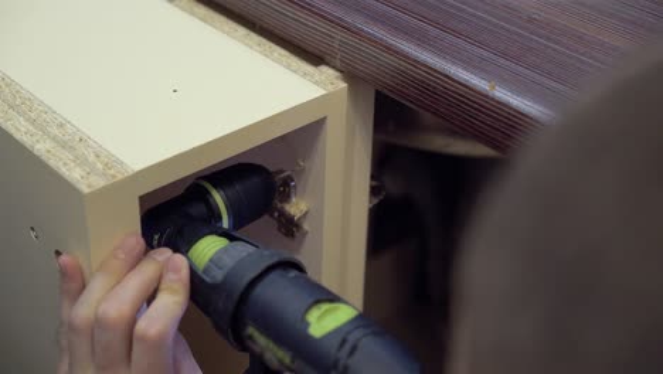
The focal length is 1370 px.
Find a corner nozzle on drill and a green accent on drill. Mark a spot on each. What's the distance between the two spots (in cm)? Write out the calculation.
Corner nozzle on drill: at (230, 203), depth ≈ 76.3 cm
Green accent on drill: at (327, 318), depth ≈ 67.3 cm
Difference across the image ≈ 7.8 cm
Depth difference = 76.3 - 67.3 = 9.0 cm
Total distance = sqrt(difference across the image^2 + depth difference^2) = sqrt(7.8^2 + 9.0^2) = 11.9 cm
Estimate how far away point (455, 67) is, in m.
0.731
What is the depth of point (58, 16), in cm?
83.8
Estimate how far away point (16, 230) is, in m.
0.765
